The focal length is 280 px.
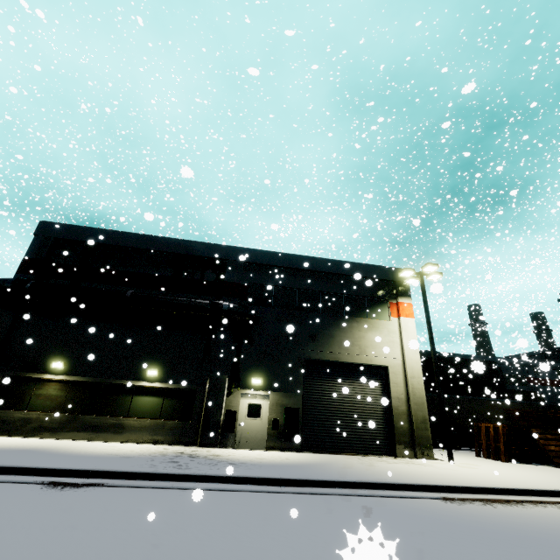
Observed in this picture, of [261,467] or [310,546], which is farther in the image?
[261,467]

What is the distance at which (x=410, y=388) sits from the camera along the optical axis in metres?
15.7

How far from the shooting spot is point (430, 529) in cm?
564

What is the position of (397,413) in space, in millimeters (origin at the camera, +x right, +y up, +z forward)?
(6413, -7271, 15258)

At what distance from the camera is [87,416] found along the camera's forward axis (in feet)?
43.0

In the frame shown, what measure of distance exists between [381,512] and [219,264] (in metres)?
13.9

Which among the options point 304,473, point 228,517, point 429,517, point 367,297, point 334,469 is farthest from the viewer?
point 367,297

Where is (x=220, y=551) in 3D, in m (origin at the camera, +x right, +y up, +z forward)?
(-0.89, -4.09, 4.21)

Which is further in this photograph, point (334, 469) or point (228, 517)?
point (334, 469)

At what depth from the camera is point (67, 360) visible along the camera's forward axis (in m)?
13.9

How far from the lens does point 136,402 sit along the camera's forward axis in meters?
13.7

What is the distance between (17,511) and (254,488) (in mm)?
4840

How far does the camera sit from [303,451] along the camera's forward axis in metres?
14.1

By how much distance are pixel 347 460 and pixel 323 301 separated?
8.48 metres

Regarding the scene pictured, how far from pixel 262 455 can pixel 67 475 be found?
6.70m

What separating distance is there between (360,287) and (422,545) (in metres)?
14.1

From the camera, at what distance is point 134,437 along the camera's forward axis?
13.0 meters

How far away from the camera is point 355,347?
16.4 metres

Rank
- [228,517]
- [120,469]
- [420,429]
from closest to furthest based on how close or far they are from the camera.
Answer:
1. [228,517]
2. [120,469]
3. [420,429]

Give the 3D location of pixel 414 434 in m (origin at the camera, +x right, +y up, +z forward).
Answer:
(7.08, -8.14, 14.77)

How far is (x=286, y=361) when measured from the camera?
50.8ft

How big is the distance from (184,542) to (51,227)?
60.0 ft

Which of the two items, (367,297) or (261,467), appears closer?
(261,467)
